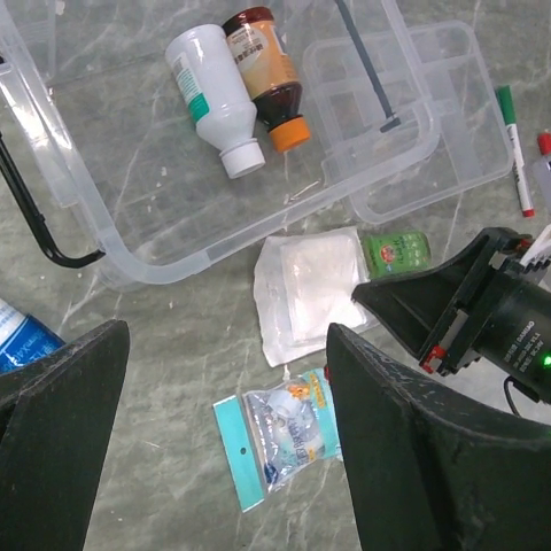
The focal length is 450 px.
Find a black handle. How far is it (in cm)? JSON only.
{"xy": [14, 175], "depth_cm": 22.7}
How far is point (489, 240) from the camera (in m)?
0.270
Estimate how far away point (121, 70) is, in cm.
32.4
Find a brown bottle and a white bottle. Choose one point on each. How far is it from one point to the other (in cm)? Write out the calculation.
Brown bottle: pixel (263, 69), depth ≈ 31.9 cm
White bottle: pixel (212, 96), depth ≈ 30.5 cm
Offset in the image plane ≈ 4.3 cm
Depth offset = 31.9 - 30.5 = 1.4 cm
Distance = √(offset in the image plane² + depth offset²) = √(4.3² + 1.4²) = 4.5 cm
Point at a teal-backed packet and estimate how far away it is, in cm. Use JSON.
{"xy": [280, 441], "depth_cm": 33.3}
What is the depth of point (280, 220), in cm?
22.9
